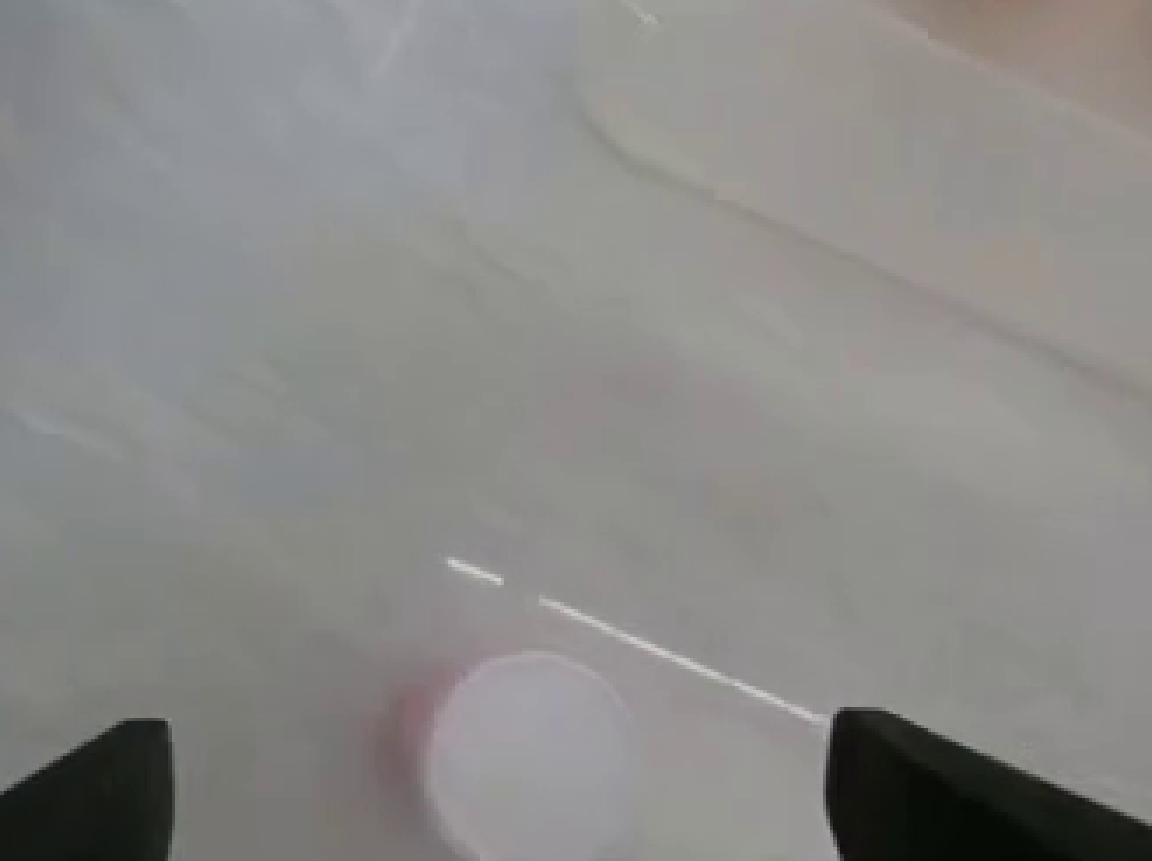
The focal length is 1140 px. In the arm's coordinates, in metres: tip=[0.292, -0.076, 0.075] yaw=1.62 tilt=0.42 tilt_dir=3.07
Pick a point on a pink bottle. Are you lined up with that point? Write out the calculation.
Pink bottle: pixel (526, 761)
Where the gripper would land: (501, 756)
Error right in the image ≈ 0.003 m
Error up in the image ≈ 0.000 m
Image right, in the arm's axes = (cos(yaw), sin(yaw)) = (cos(1.62), sin(1.62)) = (-0.049, 0.999)
Image up, in the arm's axes = (-sin(yaw), cos(yaw)) = (-0.999, -0.049)
Move = error right * image right + error up * image up = 0.003 * (-0.049, 0.999) + 0.000 * (-0.999, -0.049) = (0.000, 0.003) m
New position = tip + move = (0.292, -0.076) + (0.000, 0.003) = (0.292, -0.073) m
Distance to move = sqrt(0.000^2 + 0.003^2) = 0.003 m
Lined up (within 0.02 m)? 0.003 < 0.02, so yes
